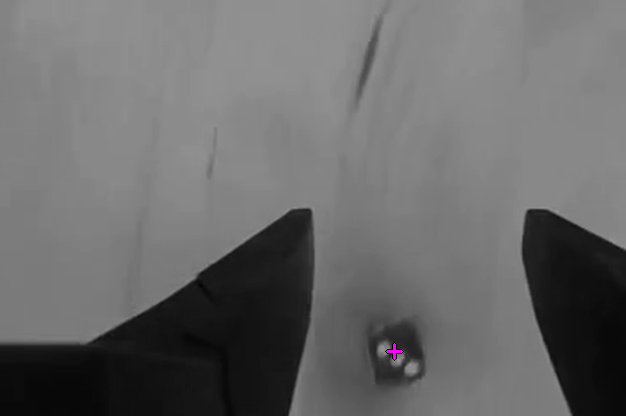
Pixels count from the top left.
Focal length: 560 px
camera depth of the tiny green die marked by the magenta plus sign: 159 millimetres
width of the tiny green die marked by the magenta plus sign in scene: 16 millimetres
